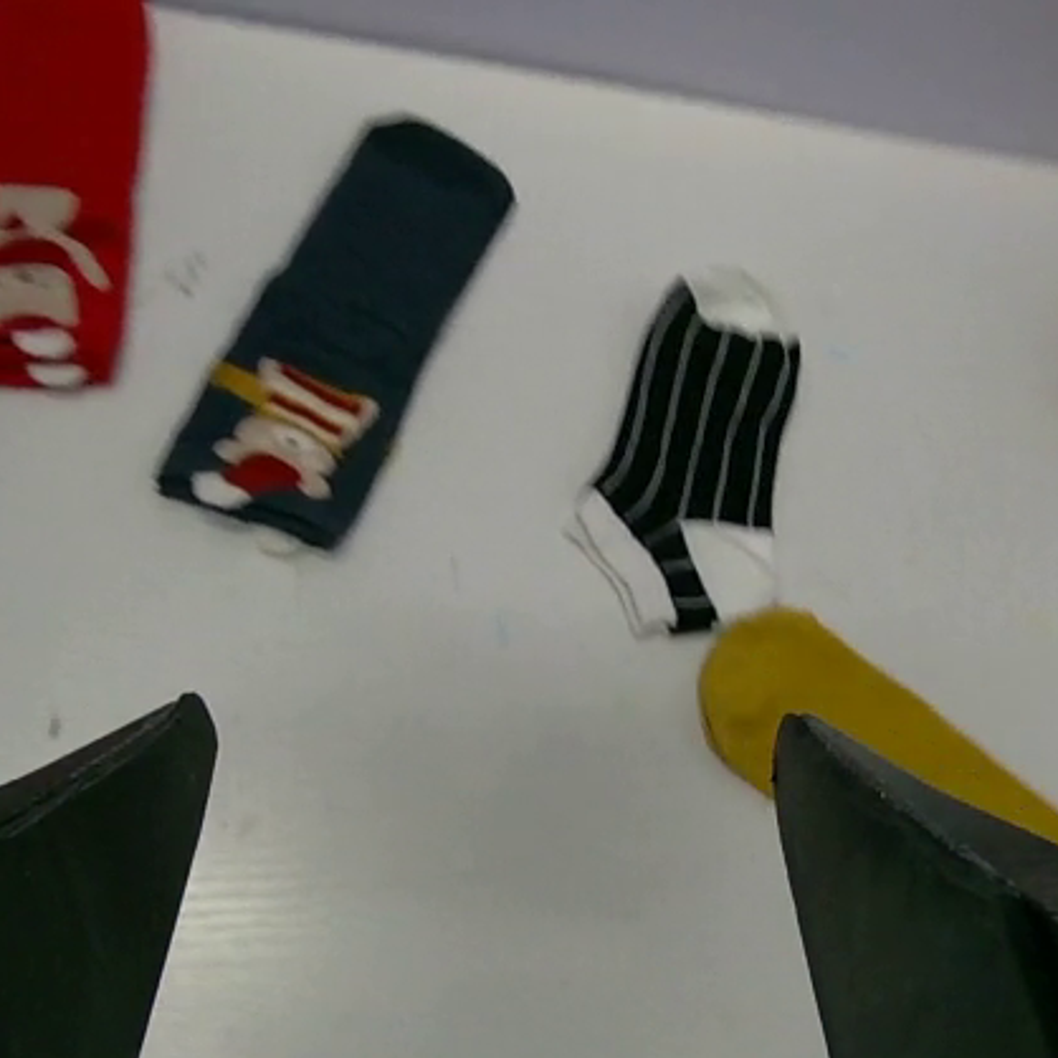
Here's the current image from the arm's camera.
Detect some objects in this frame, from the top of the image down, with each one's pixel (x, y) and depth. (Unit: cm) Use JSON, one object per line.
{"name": "dark blue sock", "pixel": [294, 426], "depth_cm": 41.8}
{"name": "black white striped sock", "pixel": [677, 517], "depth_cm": 44.6}

